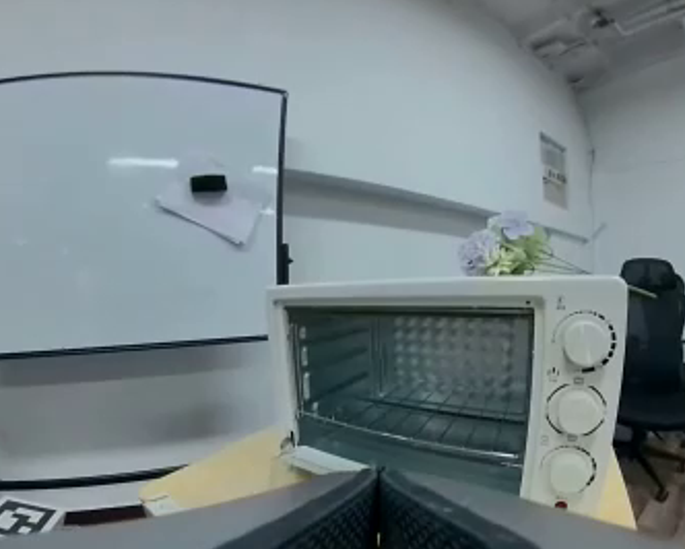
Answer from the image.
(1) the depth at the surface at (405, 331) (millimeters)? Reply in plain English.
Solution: The surface at (405, 331) is at a depth of 574 millimeters.
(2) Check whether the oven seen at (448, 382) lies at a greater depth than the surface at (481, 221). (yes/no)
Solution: No.
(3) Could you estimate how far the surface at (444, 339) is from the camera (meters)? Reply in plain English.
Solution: The estimated depth of the surface at (444, 339) from the camera is 0.527 meters.
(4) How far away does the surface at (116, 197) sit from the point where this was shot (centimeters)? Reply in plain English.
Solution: The surface at (116, 197) lies at roughly 85.5 centimeters from the camera.
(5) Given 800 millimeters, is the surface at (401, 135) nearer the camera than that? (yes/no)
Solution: No.
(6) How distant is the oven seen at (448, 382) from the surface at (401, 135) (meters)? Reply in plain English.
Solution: In the real scene, the surface at (401, 135) and the oven seen at (448, 382) are separated by 1.300 meters, point to point.
